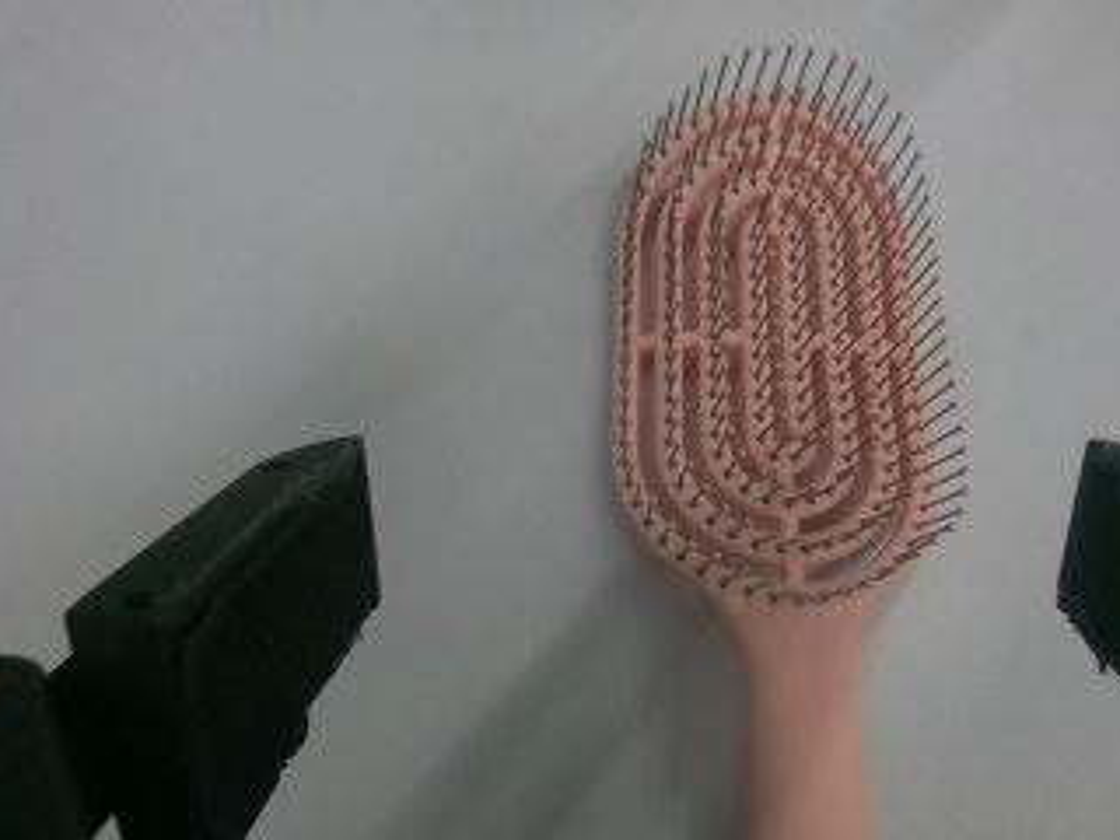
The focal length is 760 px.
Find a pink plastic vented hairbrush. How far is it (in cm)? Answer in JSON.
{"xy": [789, 449], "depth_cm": 16.1}
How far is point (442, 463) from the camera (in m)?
0.170
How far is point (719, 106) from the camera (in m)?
0.184
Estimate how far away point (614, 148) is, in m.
0.199
